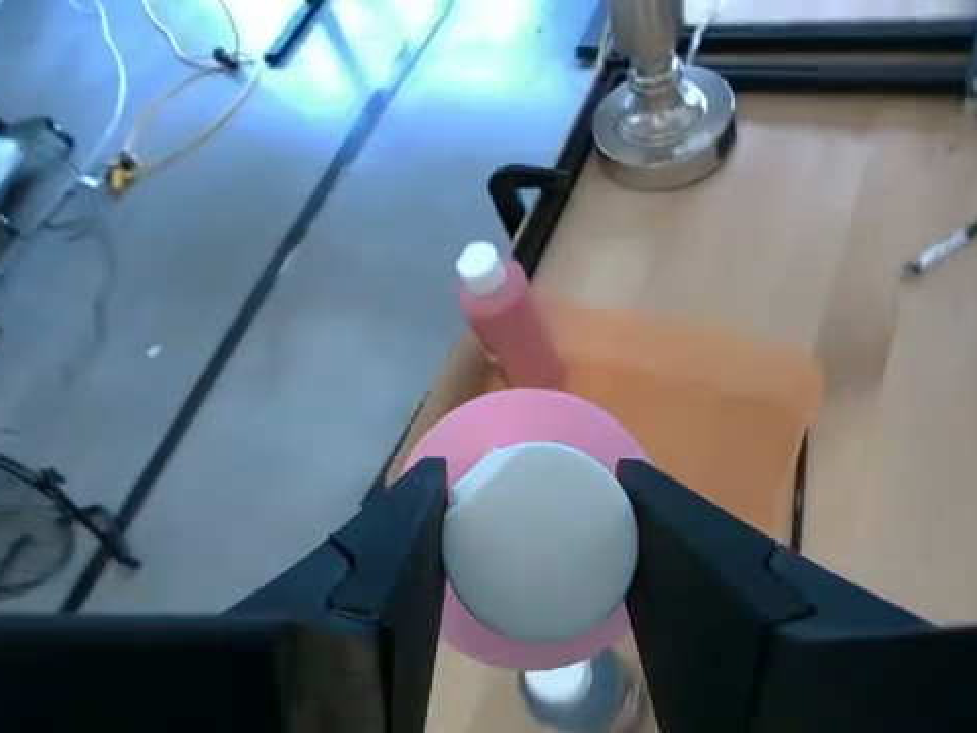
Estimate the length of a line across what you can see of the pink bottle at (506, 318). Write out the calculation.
Real span ≈ 4.4 cm
Endpoints: (475, 332), (535, 307)
Apparent span = sqrt((535 - 475)^2 + (332 - 307)^2) = 65 px
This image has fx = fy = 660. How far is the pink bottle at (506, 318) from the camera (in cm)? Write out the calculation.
Distance from the camera = focal length * real span / apparent span = 660 * 4.4 / 65 = 44.7 cm
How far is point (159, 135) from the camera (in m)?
2.72
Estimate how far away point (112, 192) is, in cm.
261.9
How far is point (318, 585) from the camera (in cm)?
6.4
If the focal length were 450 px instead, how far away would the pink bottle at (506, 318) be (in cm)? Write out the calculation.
Distance from the camera = focal length * real span / apparent span = 450 * 4.4 / 65 = 30.5 cm
